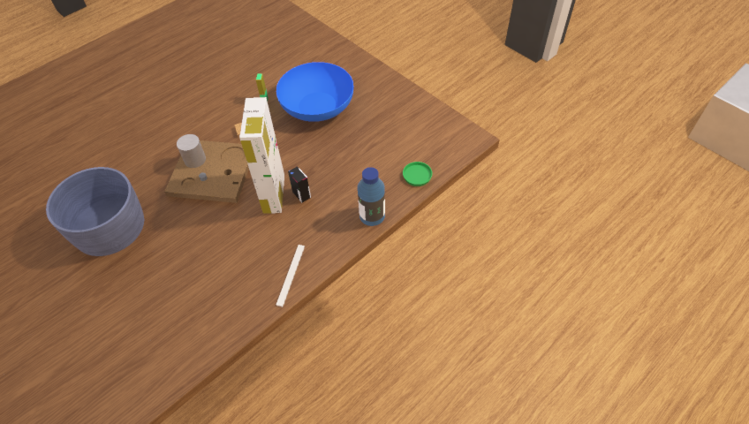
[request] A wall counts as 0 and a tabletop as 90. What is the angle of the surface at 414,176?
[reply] approximately 90 degrees
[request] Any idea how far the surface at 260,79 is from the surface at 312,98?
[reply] approximately 5in
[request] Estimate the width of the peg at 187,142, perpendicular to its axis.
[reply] approximately 2in
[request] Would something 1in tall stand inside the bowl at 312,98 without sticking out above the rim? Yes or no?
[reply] yes
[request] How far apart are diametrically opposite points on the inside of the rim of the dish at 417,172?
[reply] approximately 2in
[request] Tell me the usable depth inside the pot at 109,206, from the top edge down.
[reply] approximately 3in
